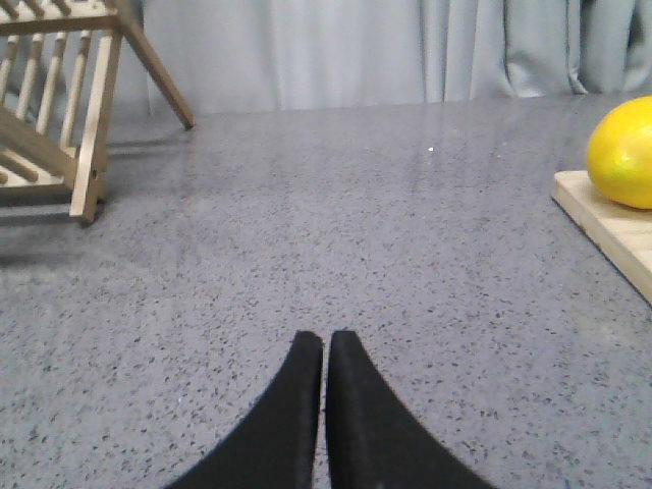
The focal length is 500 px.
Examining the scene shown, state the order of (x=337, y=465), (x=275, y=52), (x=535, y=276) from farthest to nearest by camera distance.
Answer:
(x=275, y=52), (x=535, y=276), (x=337, y=465)

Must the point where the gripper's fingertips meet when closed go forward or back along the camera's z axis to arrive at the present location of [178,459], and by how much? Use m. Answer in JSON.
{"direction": "forward", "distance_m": 0.073}

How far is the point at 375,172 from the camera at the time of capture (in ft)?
1.469

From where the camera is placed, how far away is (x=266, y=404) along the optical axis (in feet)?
0.266

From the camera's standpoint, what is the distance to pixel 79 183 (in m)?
0.380

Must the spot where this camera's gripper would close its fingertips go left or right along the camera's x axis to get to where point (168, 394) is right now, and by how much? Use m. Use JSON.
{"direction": "left", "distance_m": 0.068}

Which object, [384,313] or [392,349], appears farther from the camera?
[384,313]

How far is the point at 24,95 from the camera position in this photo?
433 mm

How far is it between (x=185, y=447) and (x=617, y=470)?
0.154 metres

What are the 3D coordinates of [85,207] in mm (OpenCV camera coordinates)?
(-180, -12, 377)

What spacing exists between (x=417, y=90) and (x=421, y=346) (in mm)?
500

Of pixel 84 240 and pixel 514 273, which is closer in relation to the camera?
pixel 514 273

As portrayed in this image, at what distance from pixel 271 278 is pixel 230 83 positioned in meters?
0.447

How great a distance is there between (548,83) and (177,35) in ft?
1.580

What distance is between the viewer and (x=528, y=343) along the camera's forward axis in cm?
23.2

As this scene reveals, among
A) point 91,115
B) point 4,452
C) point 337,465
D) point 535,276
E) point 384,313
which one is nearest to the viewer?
point 337,465

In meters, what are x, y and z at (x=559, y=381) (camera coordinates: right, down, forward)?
(0.097, 0.065, 0.210)

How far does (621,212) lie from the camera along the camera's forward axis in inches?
11.92

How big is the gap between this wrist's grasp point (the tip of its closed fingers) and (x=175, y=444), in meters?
0.111

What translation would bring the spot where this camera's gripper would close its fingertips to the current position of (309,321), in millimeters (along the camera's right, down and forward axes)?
(-9, 17, 142)

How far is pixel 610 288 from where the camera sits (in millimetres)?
266

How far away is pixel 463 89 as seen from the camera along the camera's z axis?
663 mm

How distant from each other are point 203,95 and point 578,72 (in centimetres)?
49.1

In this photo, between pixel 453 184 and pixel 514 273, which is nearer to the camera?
pixel 514 273

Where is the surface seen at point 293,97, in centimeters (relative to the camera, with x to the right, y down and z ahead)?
(-4.4, -17.2, 68.4)

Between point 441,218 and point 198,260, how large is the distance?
0.169 m

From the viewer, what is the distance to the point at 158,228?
37.2 cm
